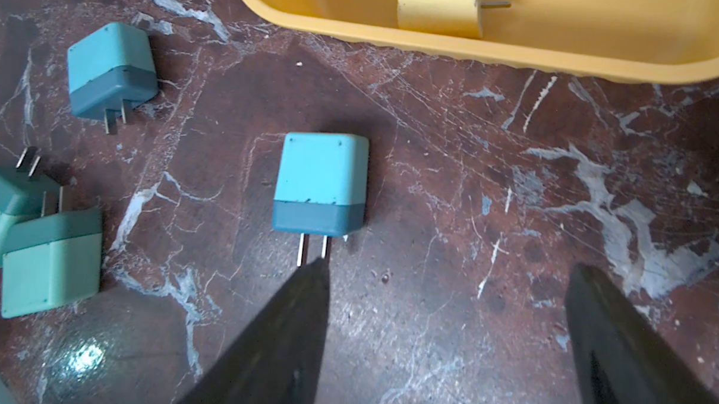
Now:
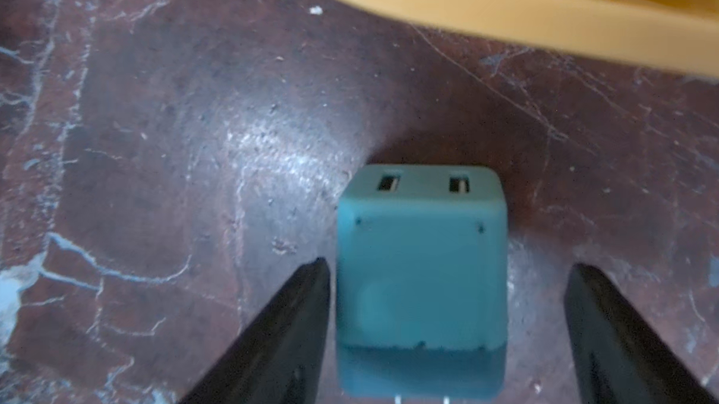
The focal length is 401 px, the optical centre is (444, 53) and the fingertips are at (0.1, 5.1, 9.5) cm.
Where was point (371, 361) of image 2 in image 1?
[285, 208]
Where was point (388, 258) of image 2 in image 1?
[300, 157]
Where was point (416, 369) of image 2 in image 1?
[305, 212]
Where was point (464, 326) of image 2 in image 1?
[328, 192]
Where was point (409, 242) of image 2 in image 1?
[310, 150]
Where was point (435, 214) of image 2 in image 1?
[323, 138]
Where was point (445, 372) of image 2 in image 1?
[317, 214]
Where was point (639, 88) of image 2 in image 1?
[441, 99]
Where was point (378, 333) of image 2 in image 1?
[290, 193]
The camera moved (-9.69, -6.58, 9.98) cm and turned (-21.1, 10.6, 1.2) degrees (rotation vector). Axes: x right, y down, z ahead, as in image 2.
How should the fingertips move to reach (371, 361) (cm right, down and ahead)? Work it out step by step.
In image 1: (285, 208)
Lens distortion: small
Corrected for the turn = (285, 208) rotated by (21.1, -10.6, -1.2) degrees = (209, 64)
Shift in y = 64 - 361 = -297 px
Pixels from centre = 64 - 53 = 11 px
Depth = (focal length × move down - pixels from centre × move ahead) / shift = (401 × (-6.58) - 11 × 9.98) / (-297) = (-2638.58 - 109.78) / (-297) = -2748.36 / (-297) = 9.3 cm
Right of the camera ≈ -1.7 cm
Down from the camera ≈ 6.7 cm
Offset = (right, down, depth) - fingertips = (-1.7, 6.7, 9.3) - (0.1, 5.1, 9.5) = (-1.8, 1.6, -0.2) cm
Would closing now pinch that exact spot? maybe
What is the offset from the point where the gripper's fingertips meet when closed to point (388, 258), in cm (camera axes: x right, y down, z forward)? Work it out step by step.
In image 1: (300, 157)
Lens distortion: small
Corrected for the turn = (300, 157) rotated by (21.1, -10.6, -1.2) degrees = (215, 13)
Shift in y = 13 - 258 = -245 px
Pixels from centre = 13 - 53 = -40 px
Depth = (focal length × move down - pixels from centre × move ahead) / shift = (401 × (-6.58) - (-40) × 9.98) / (-245) = (-2638.58 - (-399.2)) / (-245) = -2239.38 / (-245) = 9.1 cm
Right of the camera ≈ -1.3 cm
Down from the camera ≈ 4.4 cm
Offset = (right, down, depth) - fingertips = (-1.3, 4.4, 9.1) - (0.1, 5.1, 9.5) = (-1.4, -0.7, -0.4) cm
Would closing now pinch that exact spot? yes
